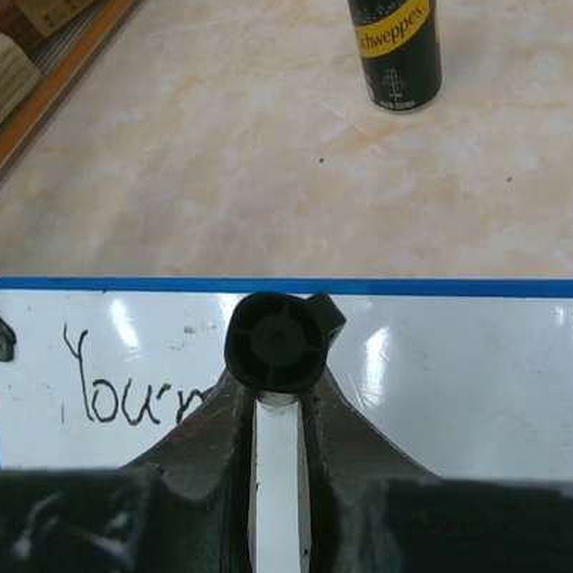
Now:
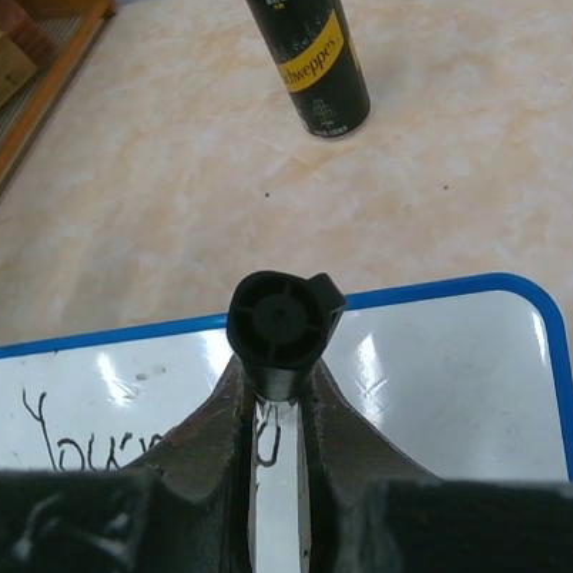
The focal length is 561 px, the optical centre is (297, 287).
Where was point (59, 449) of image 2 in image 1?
[93, 389]
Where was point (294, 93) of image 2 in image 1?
[367, 59]
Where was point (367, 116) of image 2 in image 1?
[436, 93]
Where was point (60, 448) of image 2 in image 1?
[95, 388]
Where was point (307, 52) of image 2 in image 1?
[391, 17]
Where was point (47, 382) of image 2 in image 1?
[90, 320]
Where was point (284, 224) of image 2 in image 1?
[335, 193]
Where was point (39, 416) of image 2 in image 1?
[77, 353]
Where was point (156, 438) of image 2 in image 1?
[194, 394]
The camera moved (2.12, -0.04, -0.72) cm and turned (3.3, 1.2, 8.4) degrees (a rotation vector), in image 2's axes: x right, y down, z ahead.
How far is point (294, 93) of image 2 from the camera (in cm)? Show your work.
In image 1: (367, 59)
Lens distortion: small
Corrected for the turn = (367, 59) rotated by (-3.3, -1.2, -8.4) degrees = (323, 89)
Parallax in x = 323 − 294 = 29 px
Pixels from centre = 323 − 297 = 26 px
Depth = (focal length × move right − pixels from centre × move ahead) ÷ parallax = (561 × 2.12 − 26 × (-0.72)) ÷ 29 = (1189.32 − (-18.72)) ÷ 29 = 1208.04 ÷ 29 = 41.7 cm
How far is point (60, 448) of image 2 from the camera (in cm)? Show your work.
In image 1: (95, 388)
Lens distortion: small
Corrected for the turn = (95, 388) rotated by (-3.3, -1.2, -8.4) degrees = (99, 453)
Parallax in x = 99 − 60 = 39 px
Pixels from centre = 99 − 297 = -198 px
Depth = (focal length × move right − pixels from centre × move ahead) ÷ parallax = (561 × 2.12 − (-198) × (-0.72)) ÷ 39 = (1189.32 − 142.56) ÷ 39 = 1046.76 ÷ 39 = 26.8 cm
